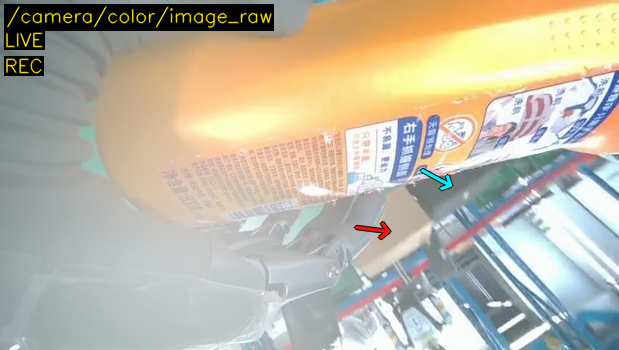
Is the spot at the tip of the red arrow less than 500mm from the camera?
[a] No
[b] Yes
a
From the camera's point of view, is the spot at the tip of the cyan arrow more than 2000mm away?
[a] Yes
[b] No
b
